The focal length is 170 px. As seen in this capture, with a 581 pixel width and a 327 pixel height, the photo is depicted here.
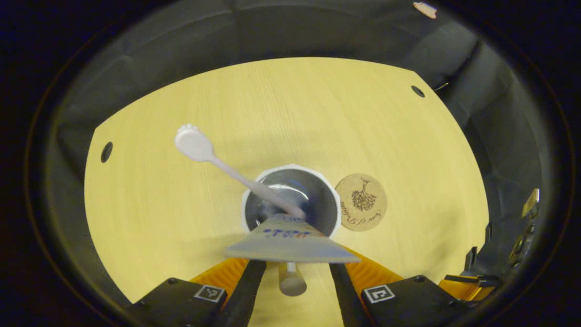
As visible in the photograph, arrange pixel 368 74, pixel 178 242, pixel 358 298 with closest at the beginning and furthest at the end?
1. pixel 358 298
2. pixel 178 242
3. pixel 368 74

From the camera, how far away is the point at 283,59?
338 mm

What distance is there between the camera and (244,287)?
2.79 inches

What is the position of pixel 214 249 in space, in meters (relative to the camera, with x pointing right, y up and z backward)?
(-0.108, -0.132, -0.188)

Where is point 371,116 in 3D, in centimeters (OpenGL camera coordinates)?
(15.8, 10.8, -29.4)

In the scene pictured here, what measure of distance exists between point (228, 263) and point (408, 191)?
0.982ft

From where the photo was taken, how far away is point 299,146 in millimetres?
258

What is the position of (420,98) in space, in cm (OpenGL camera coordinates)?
(37.1, 22.6, -34.8)

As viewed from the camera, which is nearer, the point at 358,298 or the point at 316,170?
the point at 358,298

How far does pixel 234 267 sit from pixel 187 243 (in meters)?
0.152

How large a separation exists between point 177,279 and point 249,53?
0.530 meters

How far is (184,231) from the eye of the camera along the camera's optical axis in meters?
0.191

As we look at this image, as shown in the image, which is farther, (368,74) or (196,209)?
(368,74)

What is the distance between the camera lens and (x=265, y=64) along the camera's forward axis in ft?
1.066

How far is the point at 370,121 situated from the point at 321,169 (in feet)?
0.507

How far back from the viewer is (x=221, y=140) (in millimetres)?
248

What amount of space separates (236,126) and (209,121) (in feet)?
0.174

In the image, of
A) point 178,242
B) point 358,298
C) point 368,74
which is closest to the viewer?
point 358,298

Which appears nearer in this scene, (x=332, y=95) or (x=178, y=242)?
(x=178, y=242)

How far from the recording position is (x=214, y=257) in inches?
7.23

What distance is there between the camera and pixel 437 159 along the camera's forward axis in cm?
27.8

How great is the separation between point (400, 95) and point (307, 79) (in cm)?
24.7

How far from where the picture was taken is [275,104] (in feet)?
0.921
